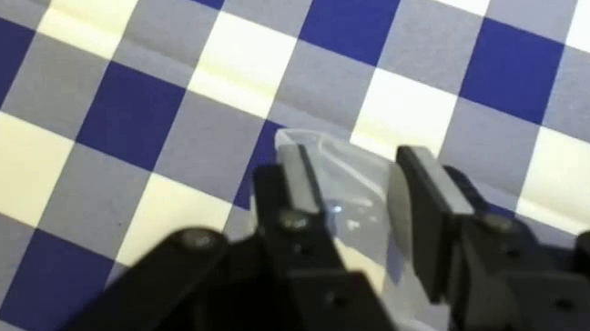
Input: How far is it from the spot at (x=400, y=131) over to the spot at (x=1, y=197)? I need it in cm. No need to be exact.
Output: 19 cm
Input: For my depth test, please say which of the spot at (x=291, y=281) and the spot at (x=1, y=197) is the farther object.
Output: The spot at (x=1, y=197)
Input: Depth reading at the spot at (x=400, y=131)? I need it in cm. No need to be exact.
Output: 32 cm
